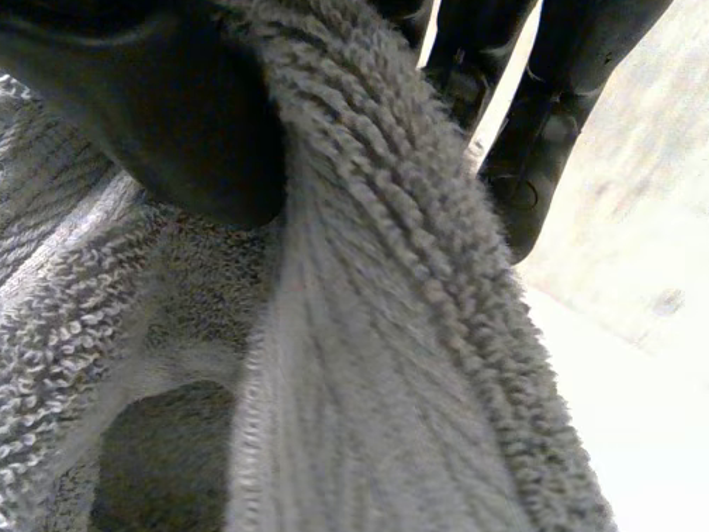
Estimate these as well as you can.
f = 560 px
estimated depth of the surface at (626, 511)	417 millimeters.
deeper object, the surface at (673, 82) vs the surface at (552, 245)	The surface at (552, 245).
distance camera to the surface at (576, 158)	633 millimeters.
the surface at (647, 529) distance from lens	407 millimeters.
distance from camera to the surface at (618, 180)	609 millimeters.
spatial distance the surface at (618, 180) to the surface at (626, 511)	343 millimeters.
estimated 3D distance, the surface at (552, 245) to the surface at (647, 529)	341 millimeters.
